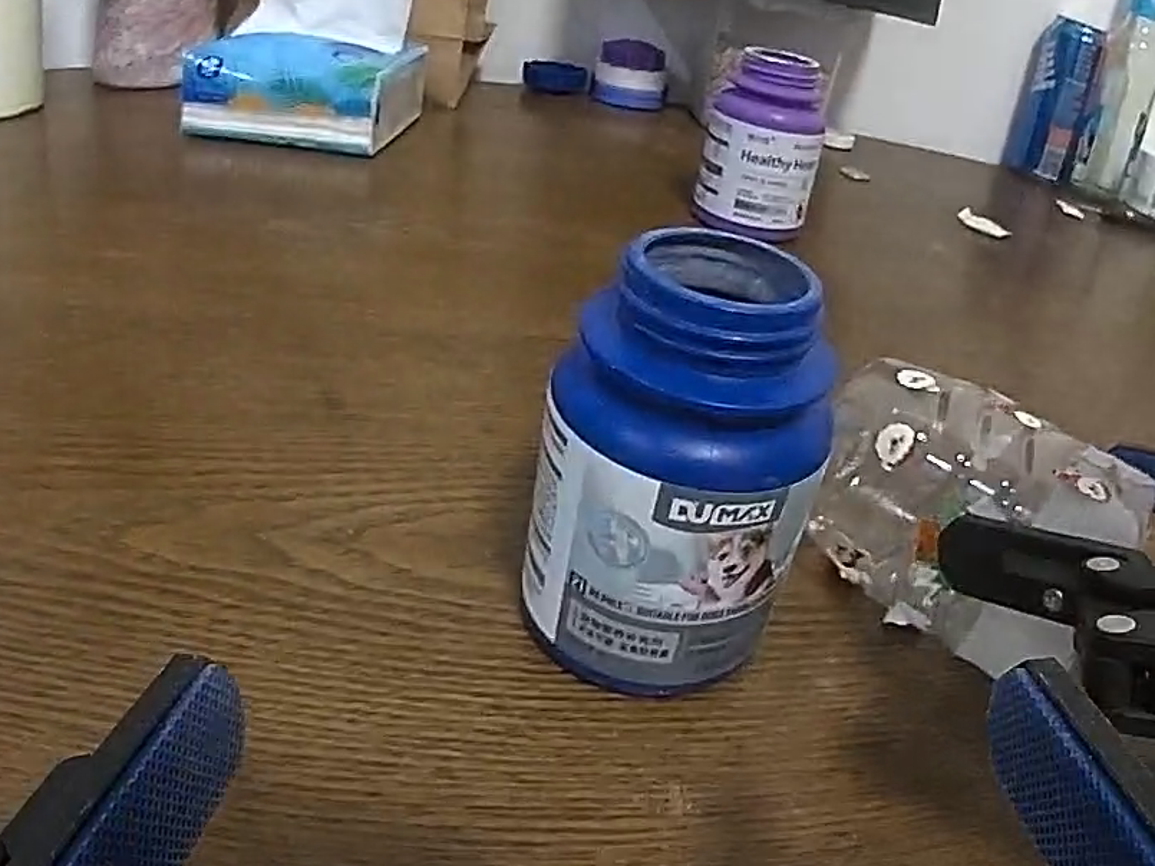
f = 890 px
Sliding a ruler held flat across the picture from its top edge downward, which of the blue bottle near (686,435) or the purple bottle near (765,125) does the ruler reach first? The purple bottle.
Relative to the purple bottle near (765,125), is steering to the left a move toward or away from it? Away from.
